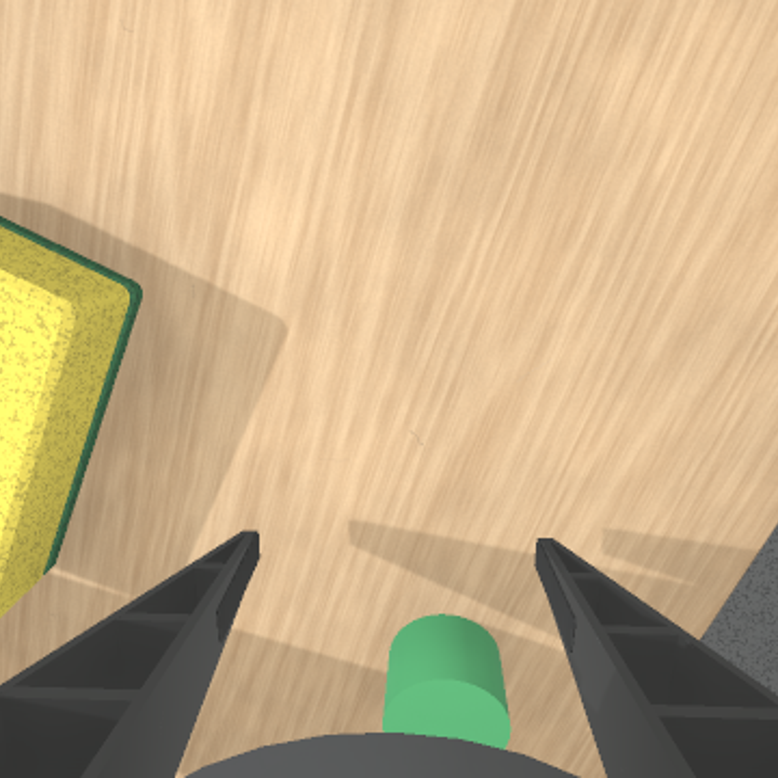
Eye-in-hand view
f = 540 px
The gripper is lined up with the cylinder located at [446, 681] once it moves 0.6 inches to the right and 1.6 inches down.
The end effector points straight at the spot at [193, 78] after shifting 2.0 inches to the left and 4.9 inches up.
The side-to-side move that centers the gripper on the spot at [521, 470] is 1.5 inches to the right.
